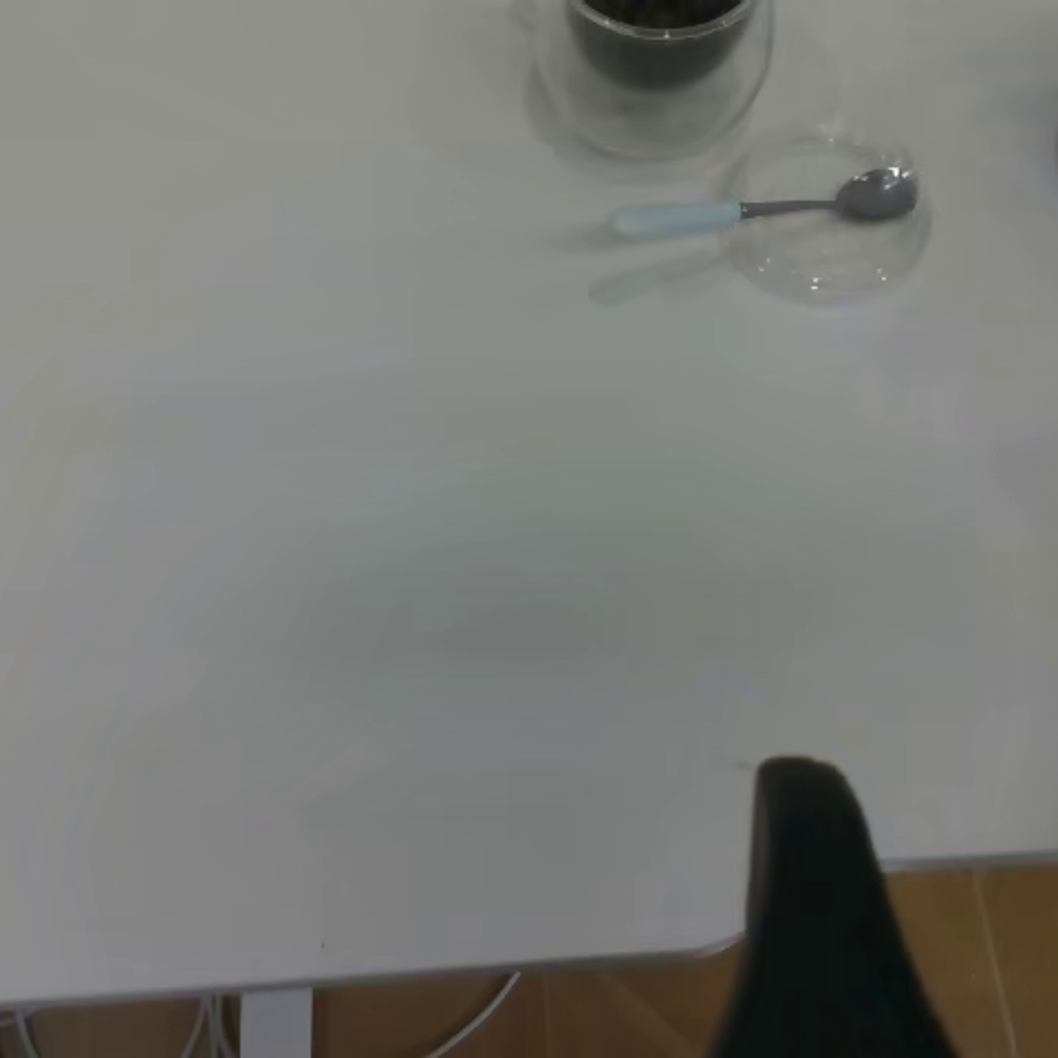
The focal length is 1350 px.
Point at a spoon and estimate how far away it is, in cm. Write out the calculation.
Location: (878, 192)
Opposite edges: (620, 234), (918, 188)
Apparent span = sqrt((918 - 620)^2 + (234 - 188)^2) = 302 px
True span ≈ 13.0 cm
Distance from the camera = focal length * true span / apparent span = 1350 * 13.0 / 302 = 58.1 cm
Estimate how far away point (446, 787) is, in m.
0.474
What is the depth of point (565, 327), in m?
0.557
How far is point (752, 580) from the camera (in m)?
0.510
